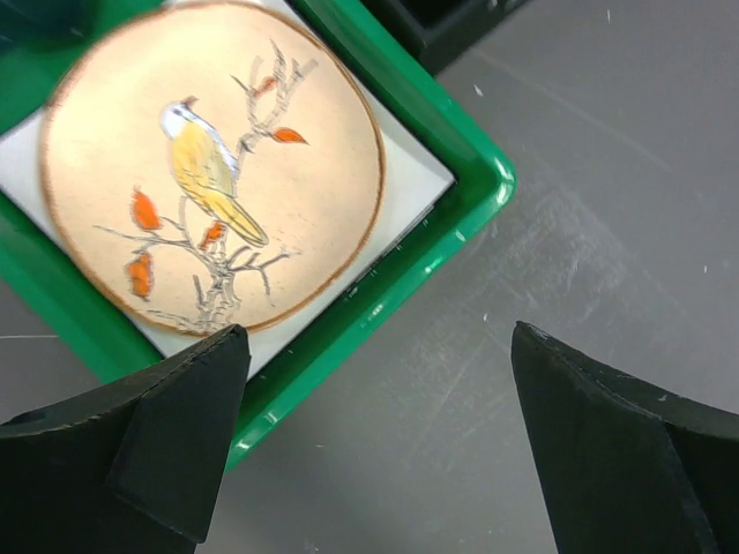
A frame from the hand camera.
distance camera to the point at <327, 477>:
12.2 inches
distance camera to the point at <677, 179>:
12.9 inches
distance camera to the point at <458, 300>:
12.5 inches
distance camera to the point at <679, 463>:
2.5 inches
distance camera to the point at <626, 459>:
3.1 inches
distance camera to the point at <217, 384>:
4.8 inches
